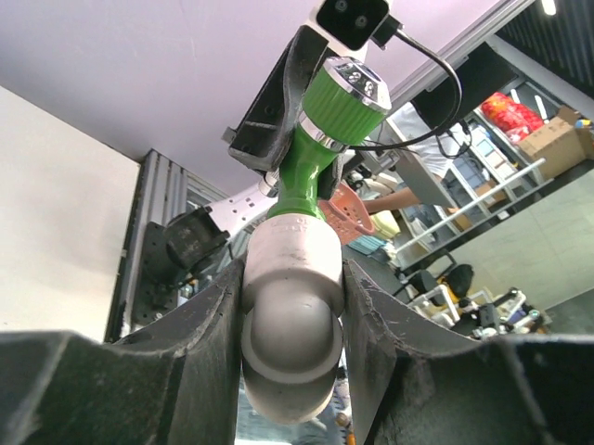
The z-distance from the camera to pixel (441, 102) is 90.3cm.
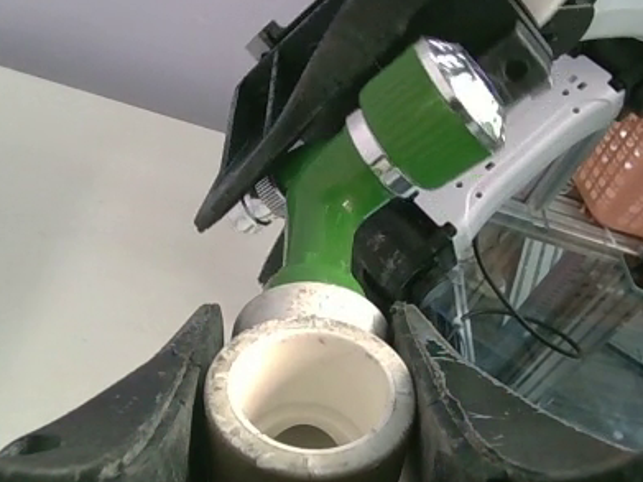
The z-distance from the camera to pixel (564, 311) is 82.0cm.
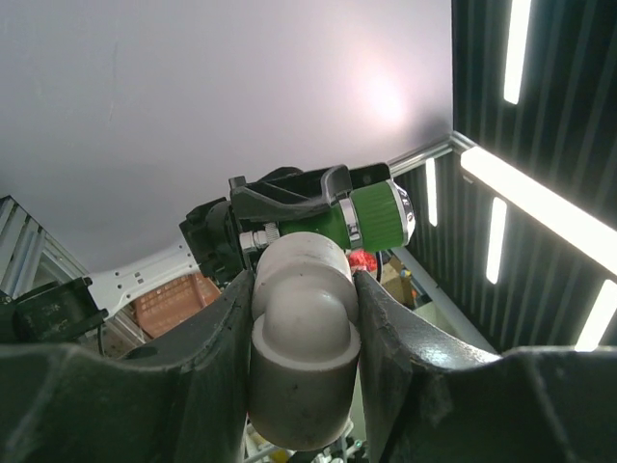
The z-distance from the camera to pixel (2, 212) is 63.8cm.
